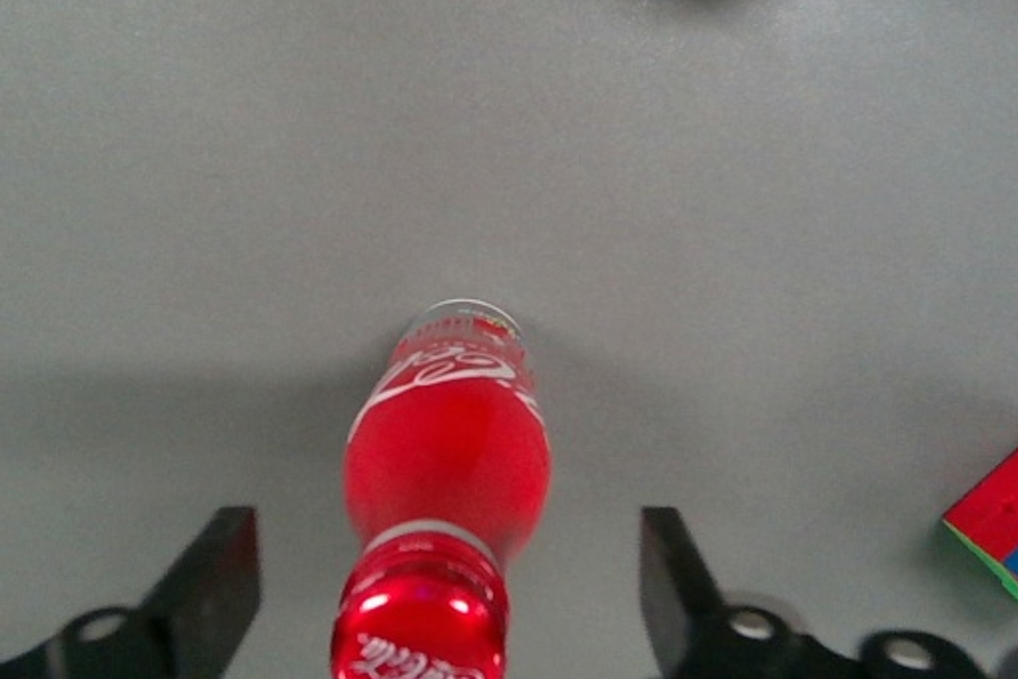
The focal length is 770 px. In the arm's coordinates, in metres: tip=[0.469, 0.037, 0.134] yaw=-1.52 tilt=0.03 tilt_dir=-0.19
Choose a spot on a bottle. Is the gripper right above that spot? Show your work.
Bottle: pixel (446, 446)
Where the gripper would land: (440, 530)
Gap right in the image ≈ 0.001 m
Gap up in the image ≈ 0.011 m
Image right, in the arm's axes = (cos(yaw), sin(yaw)) = (cos(-1.52), sin(-1.52)) = (0.051, -0.999)
Image up, in the arm's axes = (-sin(yaw), cos(yaw)) = (0.999, 0.051)
Move = gap right × image right + gap up × image up = 0.001 × (0.051, -0.999) + 0.011 × (0.999, 0.051) = (0.011, 0.000) m
New position = tip + move = (0.469, 0.037) + (0.011, 0.000) = (0.480, 0.037) m
Distance to move = √(0.011² + 0.000²) = 0.011 m
Lined up (within 0.02 m)? 0.011 < 0.02, so yes
